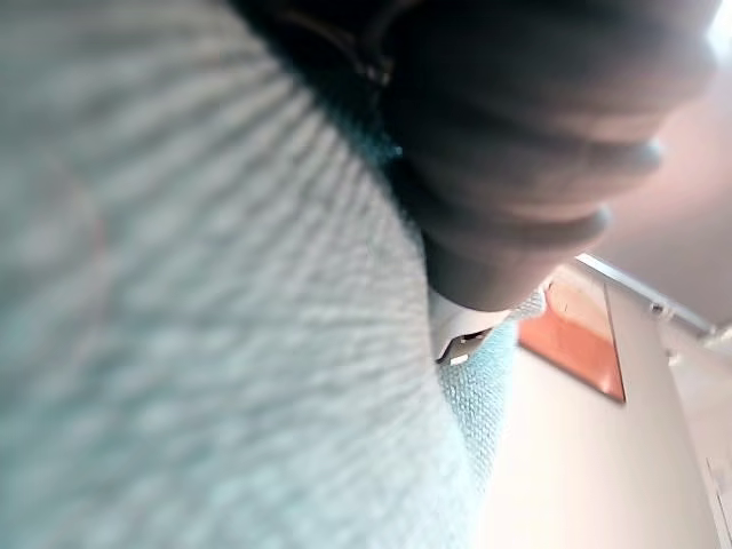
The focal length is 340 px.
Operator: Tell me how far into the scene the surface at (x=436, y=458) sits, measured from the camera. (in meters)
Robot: 0.060 meters
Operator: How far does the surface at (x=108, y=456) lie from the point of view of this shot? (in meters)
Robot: 0.029 meters
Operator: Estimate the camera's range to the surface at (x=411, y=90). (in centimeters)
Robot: 5.4 centimeters
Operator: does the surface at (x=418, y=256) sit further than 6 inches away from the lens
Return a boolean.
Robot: false
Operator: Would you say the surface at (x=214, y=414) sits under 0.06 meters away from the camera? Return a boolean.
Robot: true
